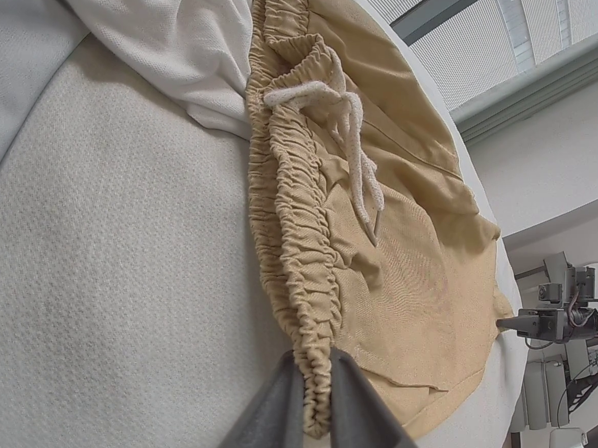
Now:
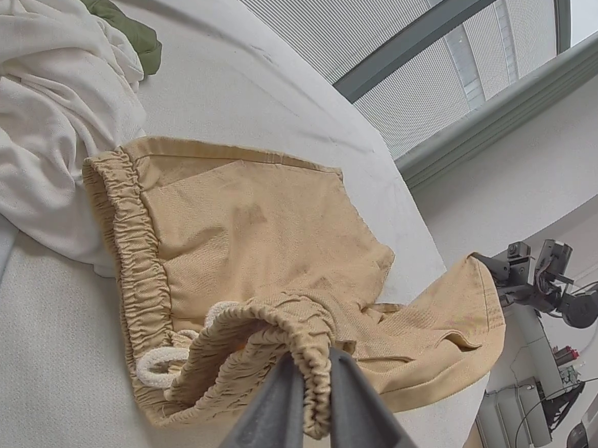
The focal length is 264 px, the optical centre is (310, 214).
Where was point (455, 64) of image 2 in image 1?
[505, 22]
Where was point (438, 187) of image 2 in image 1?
[487, 146]
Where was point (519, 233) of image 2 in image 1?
[566, 204]
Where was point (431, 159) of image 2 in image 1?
[480, 117]
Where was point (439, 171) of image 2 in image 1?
[488, 130]
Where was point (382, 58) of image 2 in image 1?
[433, 8]
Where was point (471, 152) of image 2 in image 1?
[517, 117]
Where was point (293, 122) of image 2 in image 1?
hidden
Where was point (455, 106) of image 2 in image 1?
[505, 65]
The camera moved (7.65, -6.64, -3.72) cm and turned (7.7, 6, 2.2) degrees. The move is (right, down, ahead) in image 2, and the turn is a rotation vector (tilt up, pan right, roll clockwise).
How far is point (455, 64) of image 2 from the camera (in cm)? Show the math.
Match in image 1: (505, 22)
Lens distortion: too large to triangulate
Depth ≈ 131.2 cm
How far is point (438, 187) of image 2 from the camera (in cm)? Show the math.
Match in image 1: (487, 146)
Lens distortion: too large to triangulate
Depth ≈ 207.4 cm
